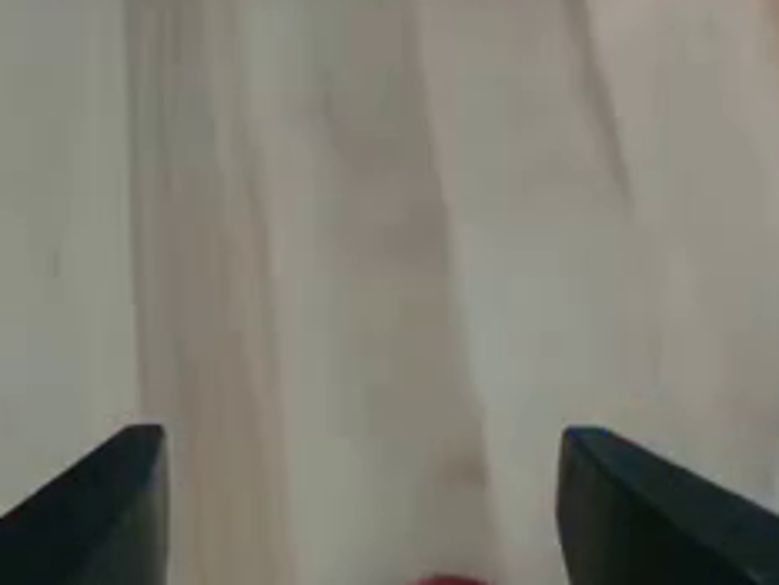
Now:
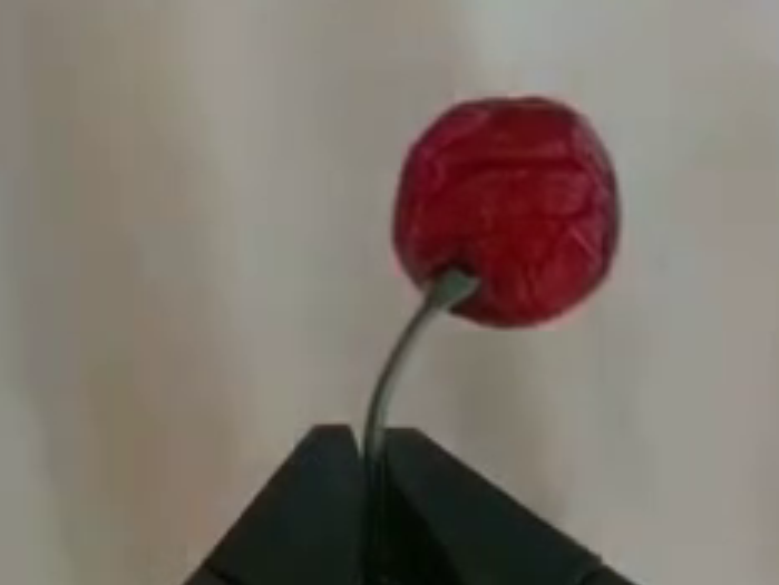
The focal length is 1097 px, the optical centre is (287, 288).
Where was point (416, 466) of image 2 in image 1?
on the gripper
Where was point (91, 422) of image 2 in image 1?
out of view
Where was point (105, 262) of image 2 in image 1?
[217, 509]
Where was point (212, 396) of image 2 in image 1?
out of view
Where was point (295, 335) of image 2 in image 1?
[339, 569]
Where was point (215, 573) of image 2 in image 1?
on the gripper
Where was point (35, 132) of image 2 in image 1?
[181, 422]
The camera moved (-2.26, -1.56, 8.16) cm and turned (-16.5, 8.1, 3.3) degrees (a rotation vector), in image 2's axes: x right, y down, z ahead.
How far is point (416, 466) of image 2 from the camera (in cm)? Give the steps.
Match in image 1: it moves with the camera, so can't triangulate
Depth by eye ~ 9.6 cm
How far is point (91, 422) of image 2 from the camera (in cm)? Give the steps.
Match in image 1: out of view, so can't triangulate
Depth by eye ~ 15.5 cm
